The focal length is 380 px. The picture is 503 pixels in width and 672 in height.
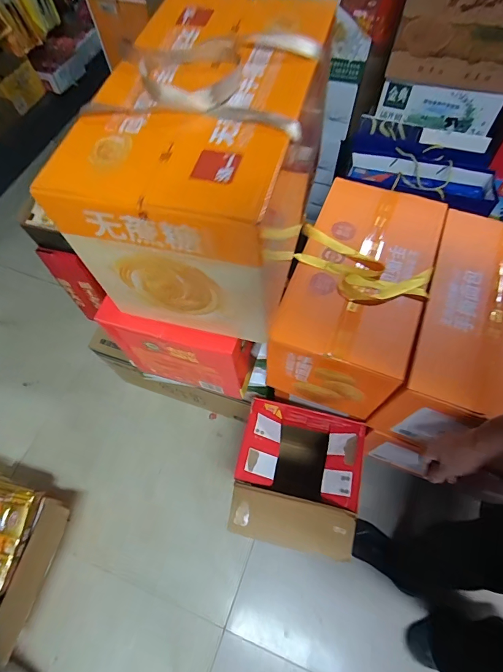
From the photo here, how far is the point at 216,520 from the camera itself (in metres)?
1.201

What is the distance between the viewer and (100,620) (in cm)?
111.6

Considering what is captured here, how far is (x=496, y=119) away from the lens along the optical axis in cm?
93.4

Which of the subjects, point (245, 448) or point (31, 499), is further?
point (31, 499)

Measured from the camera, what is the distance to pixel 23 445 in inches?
51.33

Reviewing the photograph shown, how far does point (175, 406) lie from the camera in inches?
52.70

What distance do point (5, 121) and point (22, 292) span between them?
0.897m

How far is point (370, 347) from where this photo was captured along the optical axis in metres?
0.638

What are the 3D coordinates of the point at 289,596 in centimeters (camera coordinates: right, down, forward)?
(11.6, 79.9, 115.9)

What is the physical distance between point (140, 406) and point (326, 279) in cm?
92.2

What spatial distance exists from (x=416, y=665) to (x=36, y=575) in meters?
1.100

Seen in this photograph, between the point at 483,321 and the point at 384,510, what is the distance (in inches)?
29.53

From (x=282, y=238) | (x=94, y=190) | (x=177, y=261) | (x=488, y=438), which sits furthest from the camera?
(x=282, y=238)

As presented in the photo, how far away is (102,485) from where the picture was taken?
1.239 m

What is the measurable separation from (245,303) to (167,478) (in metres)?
0.964

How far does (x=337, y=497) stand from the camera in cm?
85.3

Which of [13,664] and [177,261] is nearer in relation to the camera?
[177,261]

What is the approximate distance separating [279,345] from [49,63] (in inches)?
89.71

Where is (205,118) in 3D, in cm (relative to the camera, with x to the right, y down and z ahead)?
(-5.0, -23.5, 40.8)

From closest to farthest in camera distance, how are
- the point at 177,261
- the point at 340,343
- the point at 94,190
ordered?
1. the point at 94,190
2. the point at 177,261
3. the point at 340,343

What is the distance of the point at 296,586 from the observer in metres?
1.177

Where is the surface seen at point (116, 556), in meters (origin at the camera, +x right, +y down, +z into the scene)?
(-0.414, 0.677, 1.160)

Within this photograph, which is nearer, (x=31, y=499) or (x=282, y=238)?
(x=282, y=238)
